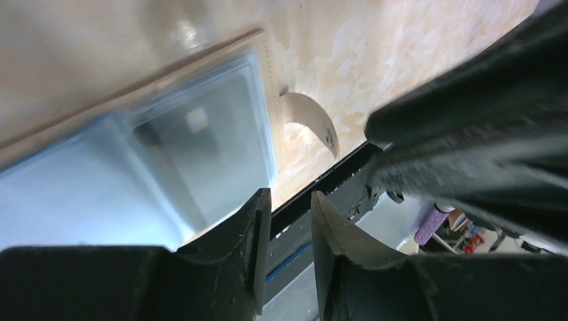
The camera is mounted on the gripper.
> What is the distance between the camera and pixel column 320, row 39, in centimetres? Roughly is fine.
Approximately 16 centimetres.
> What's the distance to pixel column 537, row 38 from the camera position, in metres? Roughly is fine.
0.07 metres or so.
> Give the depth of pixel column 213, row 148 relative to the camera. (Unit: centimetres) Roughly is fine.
Maybe 15 centimetres.
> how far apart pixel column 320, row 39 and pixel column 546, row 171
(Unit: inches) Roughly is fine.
Just about 5 inches.
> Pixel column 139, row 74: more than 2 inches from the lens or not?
yes
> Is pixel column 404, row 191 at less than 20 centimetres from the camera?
yes
